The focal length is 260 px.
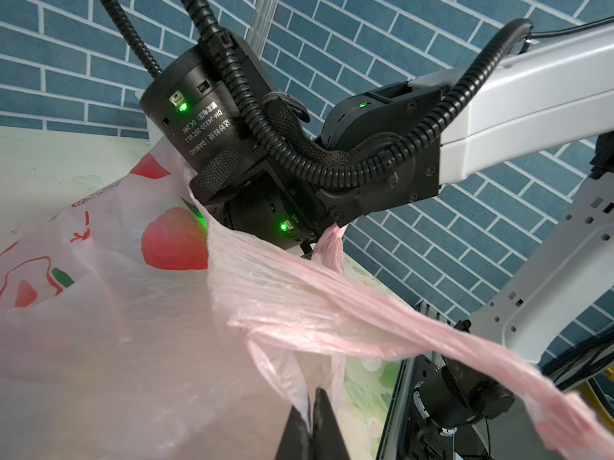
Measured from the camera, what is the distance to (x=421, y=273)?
632mm

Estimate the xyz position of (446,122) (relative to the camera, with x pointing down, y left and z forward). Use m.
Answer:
(-0.050, -0.070, 0.130)

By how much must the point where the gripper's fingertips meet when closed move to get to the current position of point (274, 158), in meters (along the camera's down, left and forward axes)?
(-0.091, 0.019, 0.049)

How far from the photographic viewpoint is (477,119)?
143 millimetres

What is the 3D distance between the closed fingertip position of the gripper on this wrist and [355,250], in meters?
0.628

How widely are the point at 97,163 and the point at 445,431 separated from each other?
0.678 meters

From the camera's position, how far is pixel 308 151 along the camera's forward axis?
13.7 cm

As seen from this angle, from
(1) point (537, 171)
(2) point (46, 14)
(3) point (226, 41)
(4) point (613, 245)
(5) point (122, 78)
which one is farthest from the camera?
(5) point (122, 78)

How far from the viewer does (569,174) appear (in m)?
0.466

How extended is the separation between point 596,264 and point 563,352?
0.442m

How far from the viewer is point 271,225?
0.158m

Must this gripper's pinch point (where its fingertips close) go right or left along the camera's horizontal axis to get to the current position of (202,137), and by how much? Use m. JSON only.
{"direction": "left", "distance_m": 0.052}

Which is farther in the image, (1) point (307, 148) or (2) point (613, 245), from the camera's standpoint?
(2) point (613, 245)

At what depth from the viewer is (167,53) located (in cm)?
56.7

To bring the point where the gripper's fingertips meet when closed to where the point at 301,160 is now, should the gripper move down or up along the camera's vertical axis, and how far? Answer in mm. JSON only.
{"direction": "up", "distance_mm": 89}

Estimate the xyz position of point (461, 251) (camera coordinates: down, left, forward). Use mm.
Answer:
(48, -351, 579)

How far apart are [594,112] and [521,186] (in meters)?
0.429

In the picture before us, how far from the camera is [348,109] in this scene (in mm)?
169

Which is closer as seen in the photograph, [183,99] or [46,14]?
[183,99]

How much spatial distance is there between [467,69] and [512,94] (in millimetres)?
29

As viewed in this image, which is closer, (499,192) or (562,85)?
(562,85)

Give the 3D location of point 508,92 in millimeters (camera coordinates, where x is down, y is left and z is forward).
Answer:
(-68, -108, 141)

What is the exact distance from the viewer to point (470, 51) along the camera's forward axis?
1.655 feet

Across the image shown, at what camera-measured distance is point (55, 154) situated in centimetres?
42.5

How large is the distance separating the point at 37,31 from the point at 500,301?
73.7cm

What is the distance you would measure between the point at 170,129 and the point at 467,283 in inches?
25.75

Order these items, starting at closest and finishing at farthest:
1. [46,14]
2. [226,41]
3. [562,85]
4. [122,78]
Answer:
[226,41], [562,85], [46,14], [122,78]
